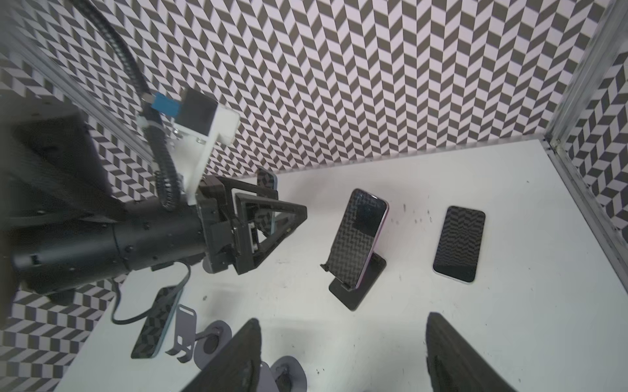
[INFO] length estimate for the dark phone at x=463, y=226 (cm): 14.7
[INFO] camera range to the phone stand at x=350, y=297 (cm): 42.4
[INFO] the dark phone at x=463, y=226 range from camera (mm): 444
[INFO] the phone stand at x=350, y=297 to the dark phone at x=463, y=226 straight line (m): 0.263
